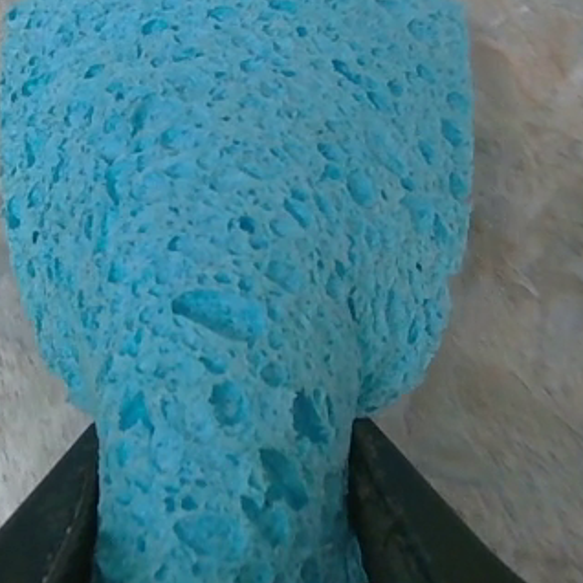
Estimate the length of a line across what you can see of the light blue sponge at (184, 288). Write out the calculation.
Actual size: about 5.9 cm
Opposite edges: (21, 288), (450, 288)
Size in the image = 450 - 21 = 429 px
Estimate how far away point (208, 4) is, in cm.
10.3
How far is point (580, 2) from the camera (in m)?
0.137
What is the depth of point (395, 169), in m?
0.098
